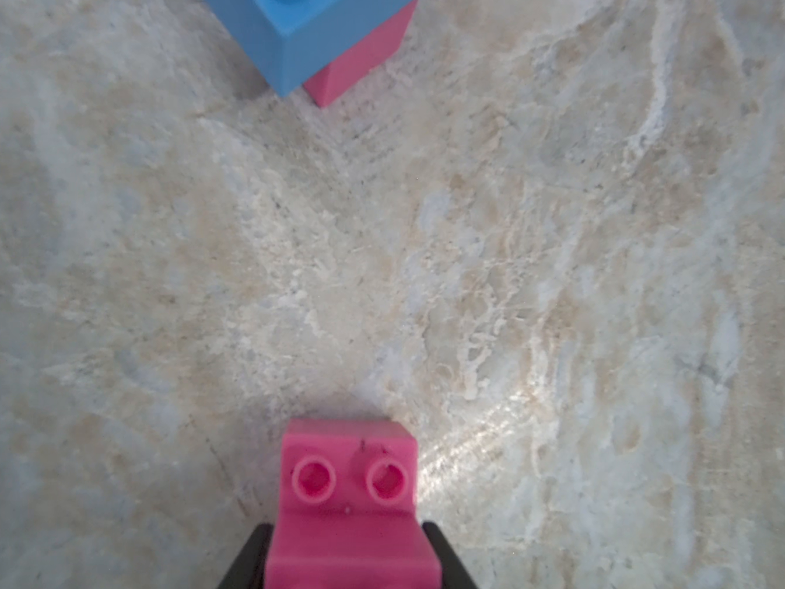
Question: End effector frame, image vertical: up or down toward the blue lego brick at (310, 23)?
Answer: Up.

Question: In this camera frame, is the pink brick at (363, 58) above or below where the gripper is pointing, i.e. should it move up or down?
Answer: Up.

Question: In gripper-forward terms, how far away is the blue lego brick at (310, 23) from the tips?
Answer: 29mm.

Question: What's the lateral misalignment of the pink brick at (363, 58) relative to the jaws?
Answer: Right: 4mm.

